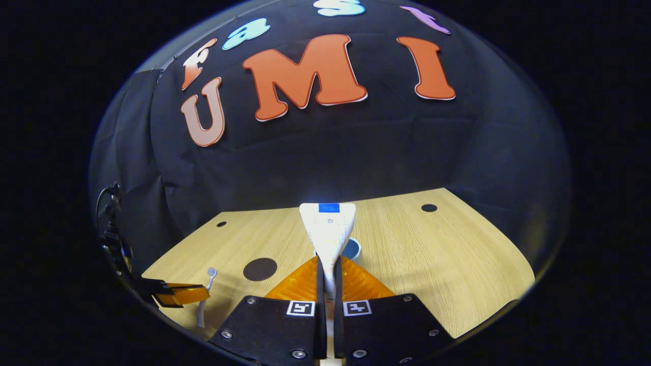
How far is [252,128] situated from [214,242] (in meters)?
0.48

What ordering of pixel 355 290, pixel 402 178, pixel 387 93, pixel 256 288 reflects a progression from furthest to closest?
1. pixel 402 178
2. pixel 387 93
3. pixel 256 288
4. pixel 355 290

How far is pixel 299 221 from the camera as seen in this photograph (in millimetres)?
524

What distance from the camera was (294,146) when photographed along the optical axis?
1.666 ft

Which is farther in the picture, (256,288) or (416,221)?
(416,221)

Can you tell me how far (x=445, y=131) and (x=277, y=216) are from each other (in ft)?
2.26

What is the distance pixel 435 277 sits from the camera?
200 millimetres

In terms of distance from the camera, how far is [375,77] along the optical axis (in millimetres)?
353

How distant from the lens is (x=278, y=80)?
38.6cm

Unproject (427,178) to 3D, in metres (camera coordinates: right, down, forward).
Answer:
(0.363, -0.037, 0.507)

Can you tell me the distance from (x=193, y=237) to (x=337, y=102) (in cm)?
81.7

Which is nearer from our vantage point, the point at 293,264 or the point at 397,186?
the point at 293,264

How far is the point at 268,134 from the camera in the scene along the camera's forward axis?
49.4 cm

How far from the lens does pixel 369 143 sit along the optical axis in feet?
1.55

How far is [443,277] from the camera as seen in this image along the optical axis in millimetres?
191

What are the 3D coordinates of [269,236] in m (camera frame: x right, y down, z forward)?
(-0.172, 0.170, 0.455)

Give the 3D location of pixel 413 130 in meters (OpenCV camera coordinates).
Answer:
(0.270, -0.200, 0.426)

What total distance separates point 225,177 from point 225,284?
0.51 m

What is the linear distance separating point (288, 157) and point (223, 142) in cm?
28.7

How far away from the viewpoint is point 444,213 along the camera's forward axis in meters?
0.39

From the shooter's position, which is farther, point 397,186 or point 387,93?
point 397,186

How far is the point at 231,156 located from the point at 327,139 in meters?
0.38

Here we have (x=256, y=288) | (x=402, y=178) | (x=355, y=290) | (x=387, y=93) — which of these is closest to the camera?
(x=355, y=290)
